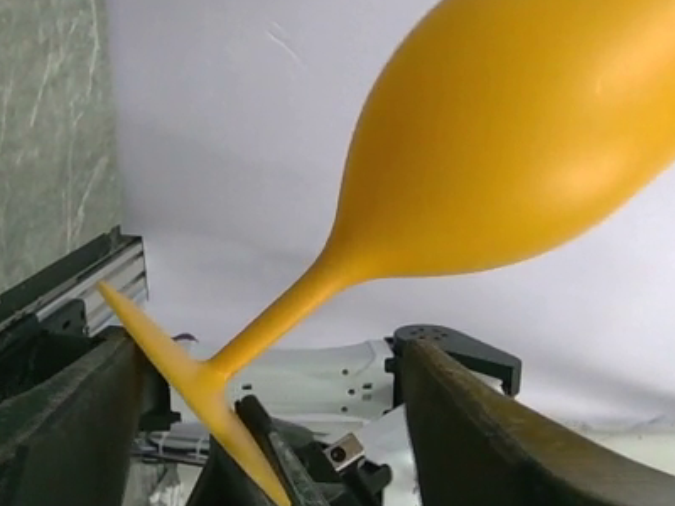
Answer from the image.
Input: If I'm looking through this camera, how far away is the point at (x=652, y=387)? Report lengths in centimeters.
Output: 94.3 centimeters
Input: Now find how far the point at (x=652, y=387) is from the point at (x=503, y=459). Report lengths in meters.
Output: 0.967 meters
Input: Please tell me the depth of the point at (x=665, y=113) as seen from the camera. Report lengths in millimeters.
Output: 184 millimeters
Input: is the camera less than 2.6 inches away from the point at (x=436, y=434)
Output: nope
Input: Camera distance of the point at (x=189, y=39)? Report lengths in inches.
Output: 31.0 inches
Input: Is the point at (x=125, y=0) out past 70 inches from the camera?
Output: nope
